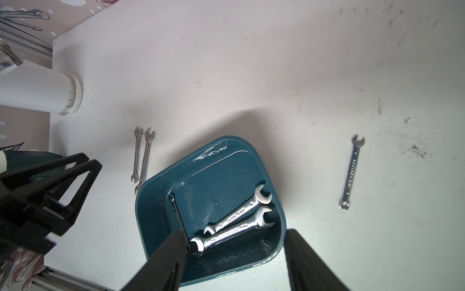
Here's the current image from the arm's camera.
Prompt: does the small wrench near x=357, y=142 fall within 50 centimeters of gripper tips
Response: Yes

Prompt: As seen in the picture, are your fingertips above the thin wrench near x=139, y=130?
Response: No

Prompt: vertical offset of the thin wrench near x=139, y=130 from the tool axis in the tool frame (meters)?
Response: Down 0.058 meters

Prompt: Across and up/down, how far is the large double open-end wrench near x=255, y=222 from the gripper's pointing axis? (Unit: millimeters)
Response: Right 36 millimeters / down 142 millimeters

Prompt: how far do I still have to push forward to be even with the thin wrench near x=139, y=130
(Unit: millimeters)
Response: 293 millimeters

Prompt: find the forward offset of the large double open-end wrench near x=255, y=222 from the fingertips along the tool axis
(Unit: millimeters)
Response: 126 millimeters

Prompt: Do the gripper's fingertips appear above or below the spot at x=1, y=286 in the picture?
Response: Above

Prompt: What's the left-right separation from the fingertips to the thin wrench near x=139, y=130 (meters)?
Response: Left 0.225 meters

